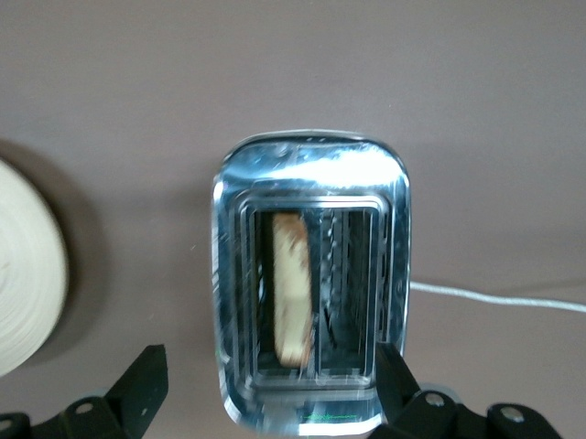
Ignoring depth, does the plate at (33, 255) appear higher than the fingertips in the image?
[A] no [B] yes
B
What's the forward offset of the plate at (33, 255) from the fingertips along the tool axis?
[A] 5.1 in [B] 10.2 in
B
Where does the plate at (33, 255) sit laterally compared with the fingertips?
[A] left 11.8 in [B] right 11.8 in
A
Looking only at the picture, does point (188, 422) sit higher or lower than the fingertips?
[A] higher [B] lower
B
